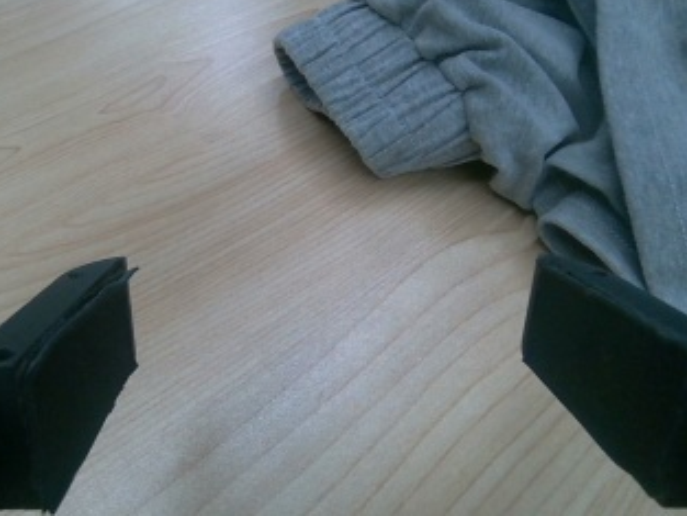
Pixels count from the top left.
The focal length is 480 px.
Seen from the wrist camera, is moving the grey fabric at pixel (571, 84) toward the ribbed cuff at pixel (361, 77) a move to the right or to the left?
[A] left
[B] right
[A]

In terms of width, is the ribbed cuff smaller than 0.077 meters?
[A] No
[B] Yes
[B]

